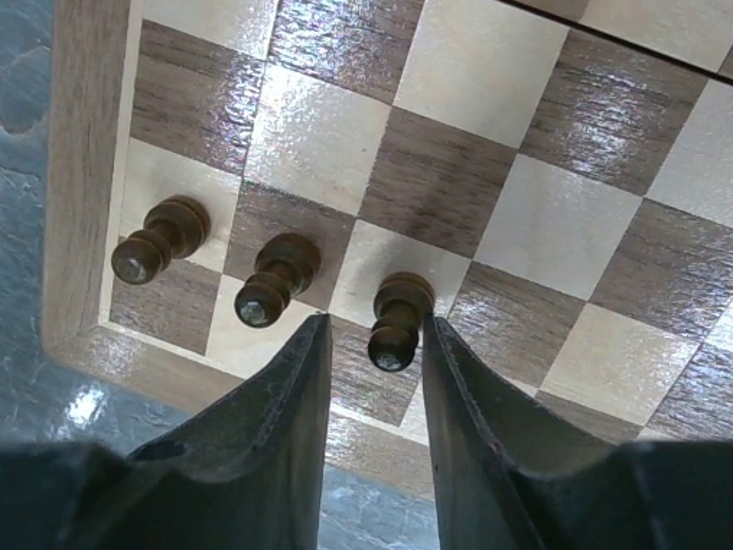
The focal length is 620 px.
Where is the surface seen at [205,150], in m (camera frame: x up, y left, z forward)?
(0.031, 0.040, 0.155)

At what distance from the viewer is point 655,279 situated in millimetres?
147

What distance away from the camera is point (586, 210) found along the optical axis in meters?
0.14

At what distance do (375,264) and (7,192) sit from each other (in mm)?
129

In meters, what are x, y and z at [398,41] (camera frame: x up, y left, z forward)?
(0.051, -0.007, 0.133)

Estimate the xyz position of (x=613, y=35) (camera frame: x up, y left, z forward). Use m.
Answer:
(0.049, -0.051, 0.124)

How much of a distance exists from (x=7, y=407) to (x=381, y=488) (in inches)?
5.95

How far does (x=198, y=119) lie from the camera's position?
5.95 inches

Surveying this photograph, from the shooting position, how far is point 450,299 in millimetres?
161

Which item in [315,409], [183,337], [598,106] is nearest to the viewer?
[315,409]

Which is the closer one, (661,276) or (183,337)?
(661,276)

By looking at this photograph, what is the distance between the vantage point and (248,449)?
75 millimetres

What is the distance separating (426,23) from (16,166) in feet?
0.47

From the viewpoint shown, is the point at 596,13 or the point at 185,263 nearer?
the point at 596,13

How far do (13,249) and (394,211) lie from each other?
5.54 inches

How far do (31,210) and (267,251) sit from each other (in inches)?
3.88

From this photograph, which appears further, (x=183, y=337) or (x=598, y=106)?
(x=183, y=337)

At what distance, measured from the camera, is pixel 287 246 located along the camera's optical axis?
0.515ft

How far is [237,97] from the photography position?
0.15 meters

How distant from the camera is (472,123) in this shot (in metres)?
0.14

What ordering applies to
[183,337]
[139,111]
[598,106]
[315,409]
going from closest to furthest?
[315,409]
[598,106]
[139,111]
[183,337]

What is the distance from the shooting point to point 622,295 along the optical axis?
0.15 meters

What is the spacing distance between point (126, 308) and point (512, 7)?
13.2 centimetres
